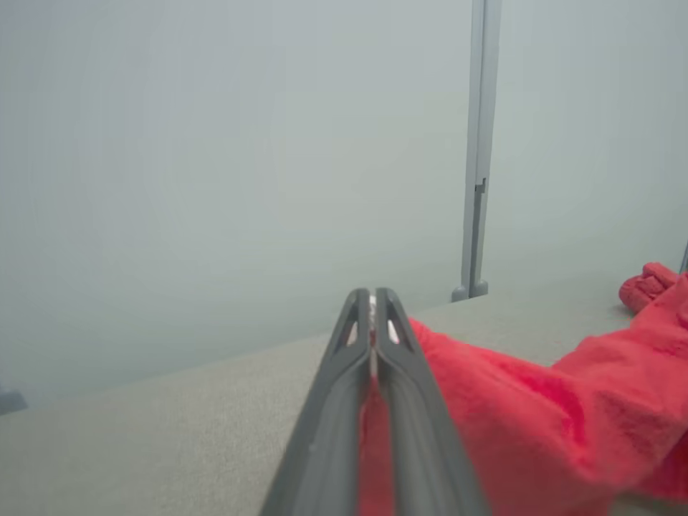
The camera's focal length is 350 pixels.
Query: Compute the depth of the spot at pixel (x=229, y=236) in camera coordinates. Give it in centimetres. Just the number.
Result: 66.7
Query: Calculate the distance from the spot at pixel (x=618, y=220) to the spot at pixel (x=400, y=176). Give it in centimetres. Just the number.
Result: 72.7
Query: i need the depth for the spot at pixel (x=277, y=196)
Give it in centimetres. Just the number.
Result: 67.0
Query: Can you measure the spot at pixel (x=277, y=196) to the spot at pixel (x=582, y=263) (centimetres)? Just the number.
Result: 87.9
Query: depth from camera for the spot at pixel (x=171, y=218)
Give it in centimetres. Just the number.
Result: 63.0
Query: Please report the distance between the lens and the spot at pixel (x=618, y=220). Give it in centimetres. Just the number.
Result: 95.8
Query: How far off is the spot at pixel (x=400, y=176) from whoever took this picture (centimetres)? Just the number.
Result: 72.8
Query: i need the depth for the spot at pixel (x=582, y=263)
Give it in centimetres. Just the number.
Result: 96.6
